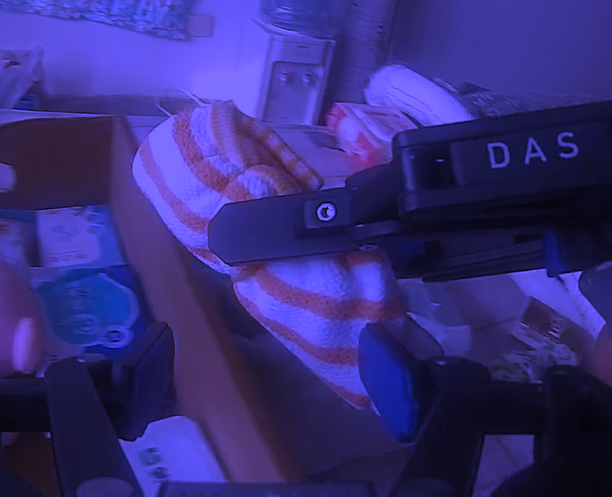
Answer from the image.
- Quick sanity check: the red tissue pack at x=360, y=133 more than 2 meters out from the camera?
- no
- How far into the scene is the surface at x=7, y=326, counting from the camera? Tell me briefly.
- About 0.298 meters from the camera.
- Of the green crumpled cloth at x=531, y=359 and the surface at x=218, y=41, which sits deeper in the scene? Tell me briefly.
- The surface at x=218, y=41, by depth.
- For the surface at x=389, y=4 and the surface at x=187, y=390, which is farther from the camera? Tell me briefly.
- The surface at x=389, y=4 is further away.
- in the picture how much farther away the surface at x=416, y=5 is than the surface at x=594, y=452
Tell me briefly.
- 2.006 meters farther.
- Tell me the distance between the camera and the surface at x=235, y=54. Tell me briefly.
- Close to 1.995 meters.
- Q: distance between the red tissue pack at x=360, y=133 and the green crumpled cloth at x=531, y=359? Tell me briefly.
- Best guess: 0.371 meters.
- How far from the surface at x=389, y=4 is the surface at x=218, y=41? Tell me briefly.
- I'd say 0.671 meters.
